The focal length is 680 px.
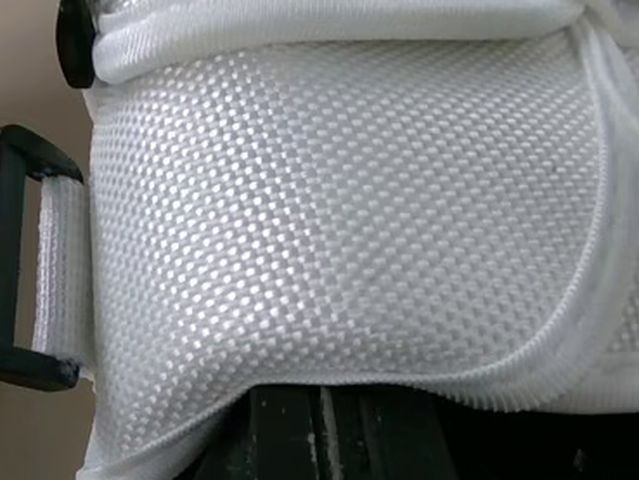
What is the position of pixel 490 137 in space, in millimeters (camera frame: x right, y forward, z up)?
(19, 80, 11)

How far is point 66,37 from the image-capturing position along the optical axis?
9.1 cm

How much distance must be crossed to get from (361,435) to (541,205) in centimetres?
3.3

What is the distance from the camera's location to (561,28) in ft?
0.299

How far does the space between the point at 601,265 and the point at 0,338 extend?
6.9cm

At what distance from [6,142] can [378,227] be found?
0.173 ft

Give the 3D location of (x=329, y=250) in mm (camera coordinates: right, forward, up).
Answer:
(1, 69, -1)

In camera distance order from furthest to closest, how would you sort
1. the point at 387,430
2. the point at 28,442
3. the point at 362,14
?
the point at 28,442
the point at 362,14
the point at 387,430

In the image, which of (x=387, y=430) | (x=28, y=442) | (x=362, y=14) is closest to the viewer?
(x=387, y=430)

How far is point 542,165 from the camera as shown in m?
0.080

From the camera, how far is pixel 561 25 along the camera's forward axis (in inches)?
3.56

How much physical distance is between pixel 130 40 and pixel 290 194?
3.0 cm

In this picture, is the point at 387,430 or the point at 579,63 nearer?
the point at 387,430

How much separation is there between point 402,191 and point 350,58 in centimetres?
2.0

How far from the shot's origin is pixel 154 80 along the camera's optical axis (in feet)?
0.276

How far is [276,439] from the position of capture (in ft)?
0.198

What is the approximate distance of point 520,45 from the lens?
0.090 meters

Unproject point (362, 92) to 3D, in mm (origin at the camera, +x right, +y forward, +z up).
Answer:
(5, 81, 17)

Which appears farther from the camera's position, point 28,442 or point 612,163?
point 28,442

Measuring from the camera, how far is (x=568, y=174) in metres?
0.080

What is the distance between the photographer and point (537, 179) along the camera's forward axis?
0.257ft
